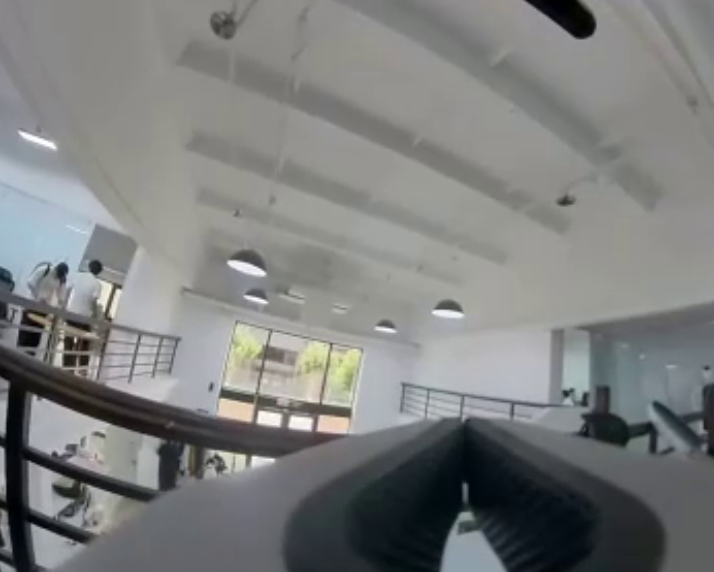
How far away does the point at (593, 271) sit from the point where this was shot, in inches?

144.1 in

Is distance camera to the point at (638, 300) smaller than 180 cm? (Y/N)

N

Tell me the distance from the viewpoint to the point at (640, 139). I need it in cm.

200.2 cm

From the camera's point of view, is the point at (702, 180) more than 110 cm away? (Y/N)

Y

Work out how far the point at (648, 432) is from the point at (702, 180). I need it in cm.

317.9 cm

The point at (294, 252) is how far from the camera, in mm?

6563 mm

